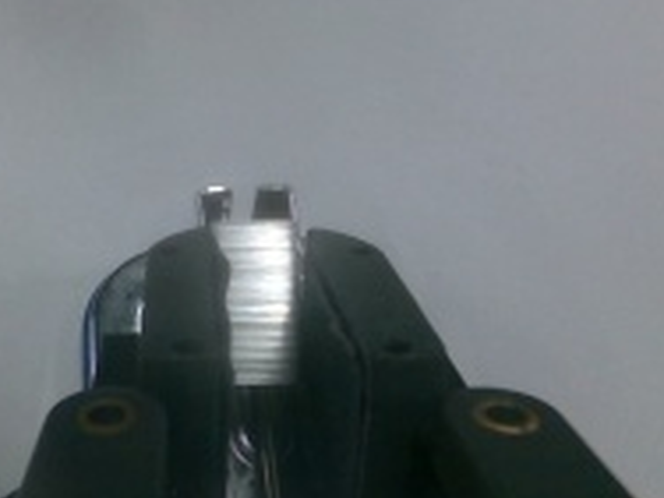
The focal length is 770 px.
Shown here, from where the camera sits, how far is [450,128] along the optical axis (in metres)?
0.182

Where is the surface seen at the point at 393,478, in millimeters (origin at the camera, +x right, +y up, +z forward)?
(6, -23, 78)

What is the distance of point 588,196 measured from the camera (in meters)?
0.178

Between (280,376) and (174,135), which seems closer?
(280,376)

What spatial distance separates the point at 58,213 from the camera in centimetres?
15.6

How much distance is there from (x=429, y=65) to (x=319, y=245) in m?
0.102

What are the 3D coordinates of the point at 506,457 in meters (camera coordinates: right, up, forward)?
(0.014, -0.017, 0.067)

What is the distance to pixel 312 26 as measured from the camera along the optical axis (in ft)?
0.631

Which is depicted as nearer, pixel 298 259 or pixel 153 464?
pixel 153 464

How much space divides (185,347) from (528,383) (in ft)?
0.306

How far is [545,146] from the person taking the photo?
18.3 centimetres

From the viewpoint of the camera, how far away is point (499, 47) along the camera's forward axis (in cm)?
19.7

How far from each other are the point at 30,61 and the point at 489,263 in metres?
0.114

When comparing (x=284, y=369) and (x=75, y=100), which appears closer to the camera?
(x=284, y=369)

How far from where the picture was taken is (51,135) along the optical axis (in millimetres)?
165

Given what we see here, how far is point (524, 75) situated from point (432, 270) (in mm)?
60

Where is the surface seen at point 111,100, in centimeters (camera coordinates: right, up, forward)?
(-5.1, 3.5, 17.3)

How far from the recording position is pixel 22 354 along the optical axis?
0.140m

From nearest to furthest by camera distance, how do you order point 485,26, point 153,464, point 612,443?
point 153,464 < point 612,443 < point 485,26

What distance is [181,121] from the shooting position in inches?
6.80

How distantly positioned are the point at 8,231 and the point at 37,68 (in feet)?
0.148

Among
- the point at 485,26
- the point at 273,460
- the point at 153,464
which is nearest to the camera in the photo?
the point at 153,464

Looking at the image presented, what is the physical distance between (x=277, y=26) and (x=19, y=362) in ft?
0.339
